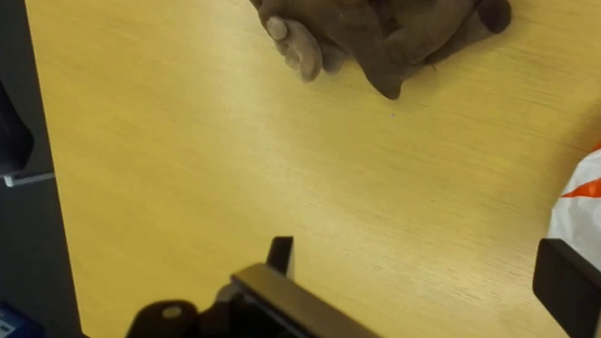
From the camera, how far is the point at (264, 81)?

51.1 cm

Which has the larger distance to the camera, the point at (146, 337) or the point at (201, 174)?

The point at (201, 174)

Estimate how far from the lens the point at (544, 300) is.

14.6 cm

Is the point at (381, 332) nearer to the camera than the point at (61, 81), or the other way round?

The point at (381, 332)

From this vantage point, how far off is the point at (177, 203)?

66.1 cm

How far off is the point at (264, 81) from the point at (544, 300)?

41.1 cm

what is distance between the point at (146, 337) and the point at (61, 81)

69.7 cm

